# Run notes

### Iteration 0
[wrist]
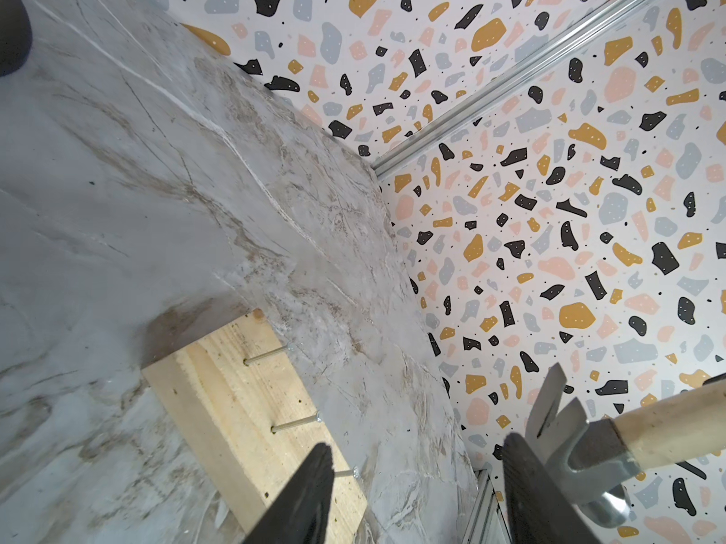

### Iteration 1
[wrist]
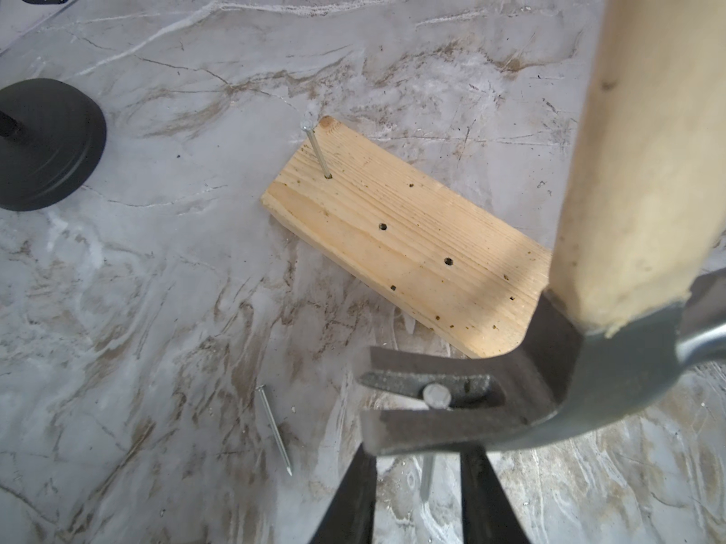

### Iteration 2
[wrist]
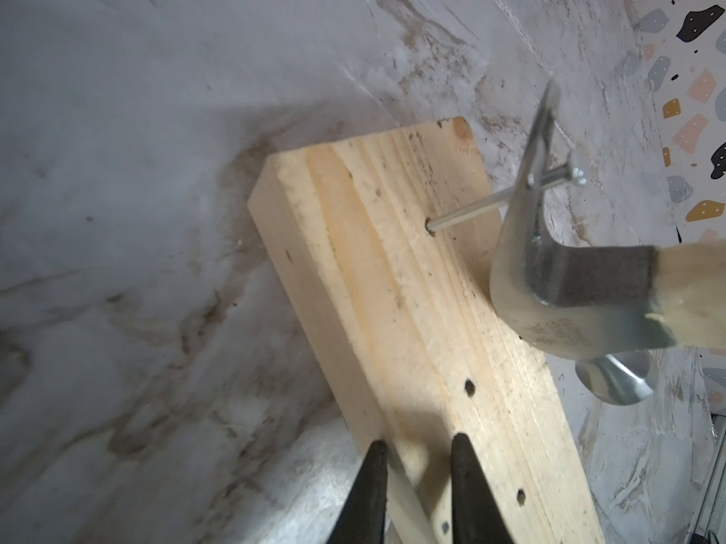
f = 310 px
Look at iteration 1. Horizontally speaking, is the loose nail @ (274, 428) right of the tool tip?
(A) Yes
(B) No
(B)
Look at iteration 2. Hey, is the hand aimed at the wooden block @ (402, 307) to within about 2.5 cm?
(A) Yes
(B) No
(B)
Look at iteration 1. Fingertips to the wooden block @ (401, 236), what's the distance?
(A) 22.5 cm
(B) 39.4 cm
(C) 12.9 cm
(C)
